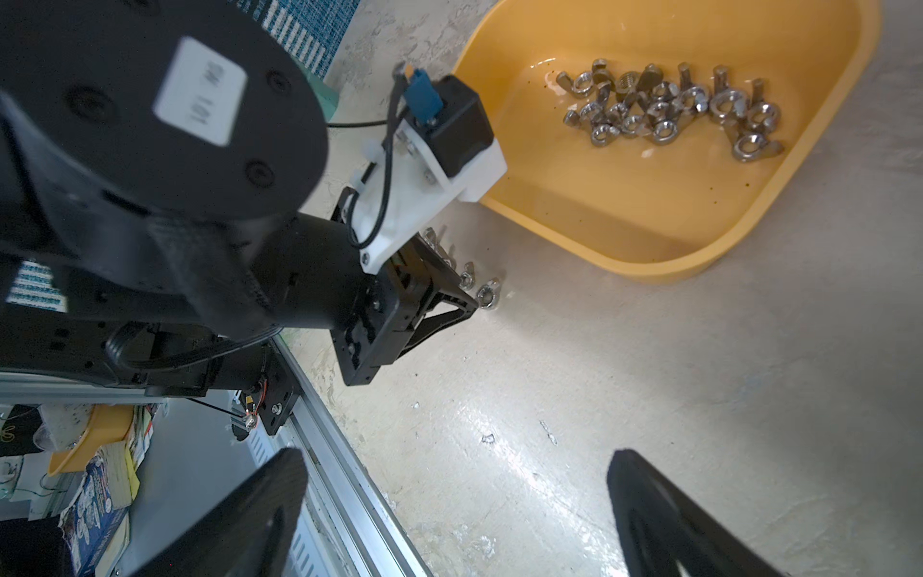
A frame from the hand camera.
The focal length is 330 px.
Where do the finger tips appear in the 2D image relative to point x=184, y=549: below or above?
Above
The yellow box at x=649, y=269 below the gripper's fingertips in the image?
No
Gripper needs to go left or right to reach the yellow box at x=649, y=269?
Right
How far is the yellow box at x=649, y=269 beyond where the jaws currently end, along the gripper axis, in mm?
About 86 millimeters
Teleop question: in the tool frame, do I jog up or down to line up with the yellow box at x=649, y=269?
Up
